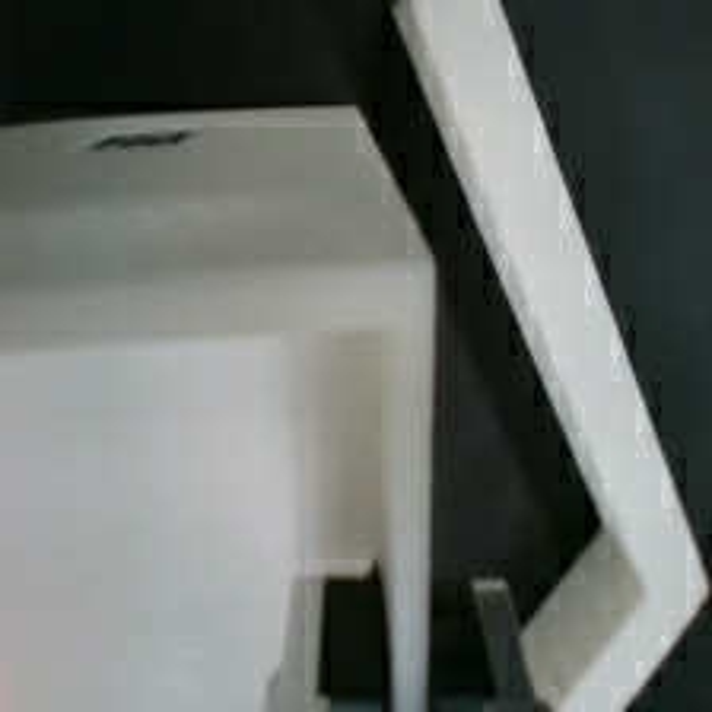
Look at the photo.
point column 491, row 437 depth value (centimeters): 20.3
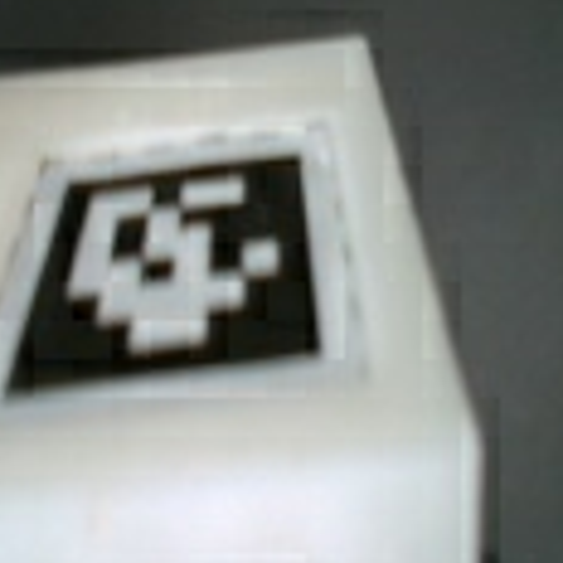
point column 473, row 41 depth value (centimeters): 15.5
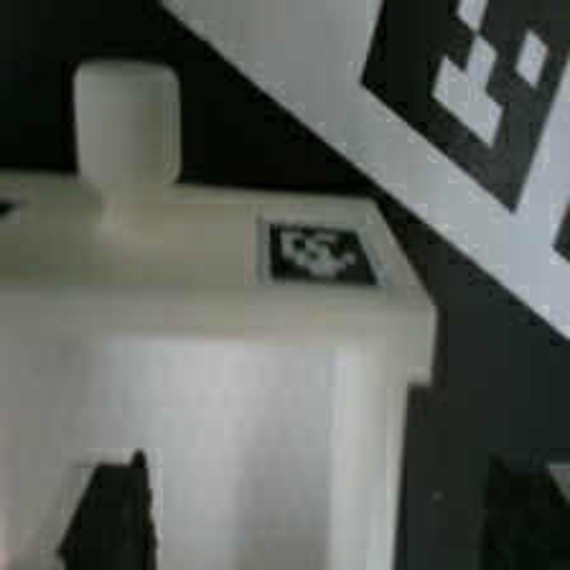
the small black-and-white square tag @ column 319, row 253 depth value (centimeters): 8.4
